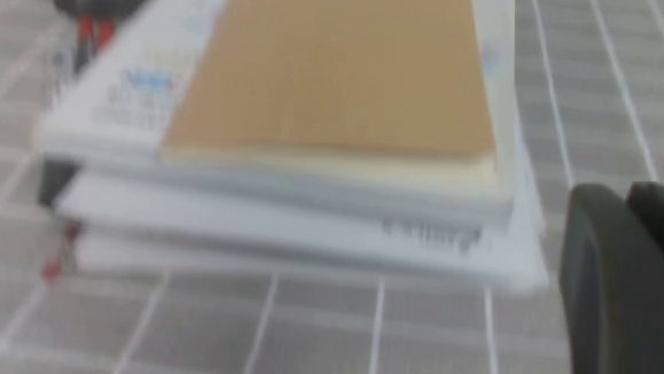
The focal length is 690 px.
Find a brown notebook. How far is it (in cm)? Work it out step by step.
Pixel: (345, 49)
Edge pixels: (206, 52), (479, 53)
Size in the image = √((479 − 206)² + (53 − 52)²) = 273 px
Real size ≈ 13.6 cm
Distance from the camera = focal length × real size / size in the image = 690 × 13.6 / 273 = 34.4 cm
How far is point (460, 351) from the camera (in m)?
0.289
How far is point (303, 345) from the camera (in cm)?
28.6
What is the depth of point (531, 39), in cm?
50.5
